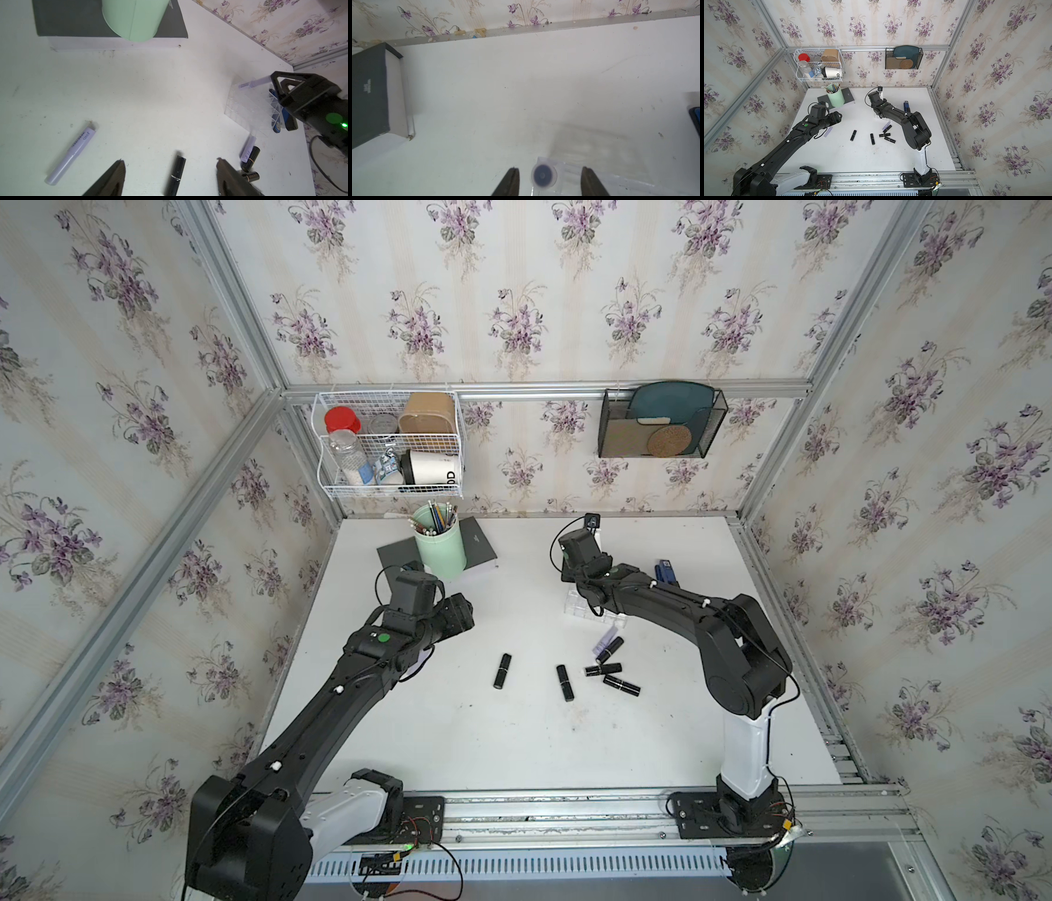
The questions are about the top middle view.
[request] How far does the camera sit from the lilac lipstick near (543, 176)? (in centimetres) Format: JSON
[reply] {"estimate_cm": 10.7}
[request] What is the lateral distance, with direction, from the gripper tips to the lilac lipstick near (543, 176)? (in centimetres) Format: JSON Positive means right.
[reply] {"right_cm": -0.3}
